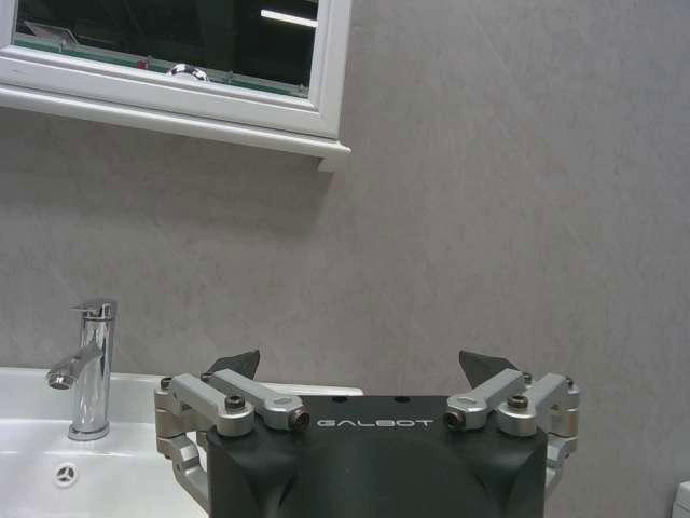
Point x=202, y=26 is at a depth of 0.599 m.
In camera coordinates, point x=519, y=275 has a depth of 0.790 m.
Of point x=74, y=90 and point x=260, y=212, nearest the camera position is point x=74, y=90.
The real-world distance between point x=260, y=212 and point x=444, y=32 is approximately 0.468 m.
The distance between the lens and point x=147, y=246 is 0.667 m.
Point x=444, y=32 sits 0.759 m from the camera.
From the look of it, point x=635, y=465 is 0.832 m from the camera.
